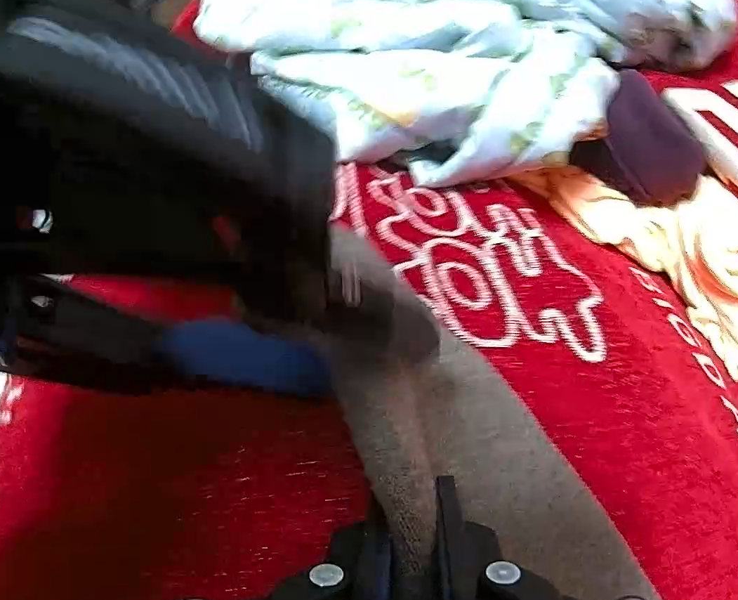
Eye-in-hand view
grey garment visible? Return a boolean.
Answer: true
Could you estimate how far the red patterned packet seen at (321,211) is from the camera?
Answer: red patterned packet not found
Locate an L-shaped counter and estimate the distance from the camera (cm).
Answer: L-shaped counter not found
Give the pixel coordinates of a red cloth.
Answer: (667,465)
